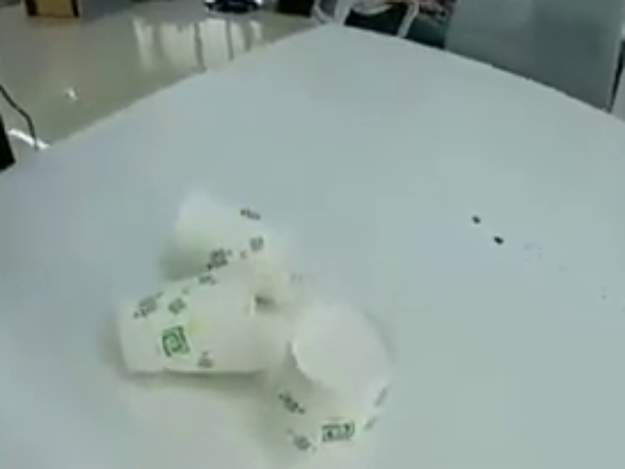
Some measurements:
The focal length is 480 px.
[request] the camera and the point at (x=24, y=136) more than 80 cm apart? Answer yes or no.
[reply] yes
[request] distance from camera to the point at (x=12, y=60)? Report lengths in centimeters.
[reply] 310.3 cm
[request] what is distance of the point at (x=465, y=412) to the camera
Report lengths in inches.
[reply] 11.8 in
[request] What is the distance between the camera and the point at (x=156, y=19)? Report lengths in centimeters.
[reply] 389.6 cm
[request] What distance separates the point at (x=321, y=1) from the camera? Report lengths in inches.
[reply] 79.4 in
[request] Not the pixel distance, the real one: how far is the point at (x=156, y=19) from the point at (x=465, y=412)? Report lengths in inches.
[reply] 173.0 in
